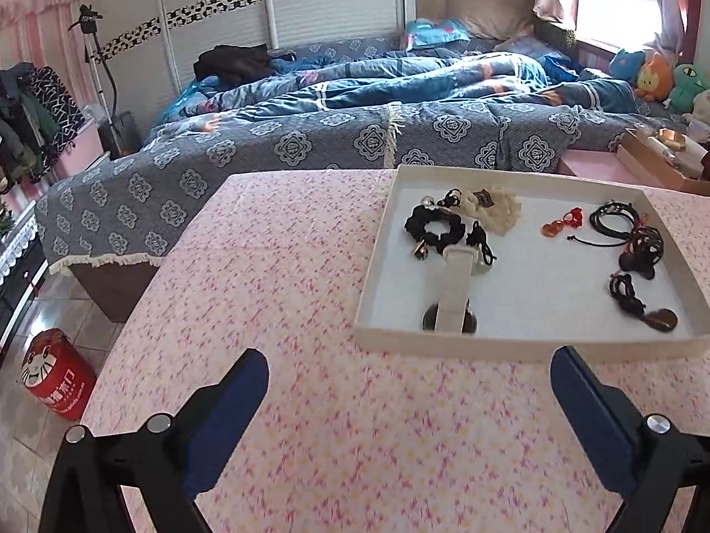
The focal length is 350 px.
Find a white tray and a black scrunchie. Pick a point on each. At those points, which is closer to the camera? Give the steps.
White tray: at (542, 298), depth: about 29.8 cm
Black scrunchie: at (424, 215), depth: about 36.7 cm
Depths: 29.8 < 36.7
Closer: white tray
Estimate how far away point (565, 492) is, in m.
0.173
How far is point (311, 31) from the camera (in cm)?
209.0
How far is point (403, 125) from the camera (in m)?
0.698
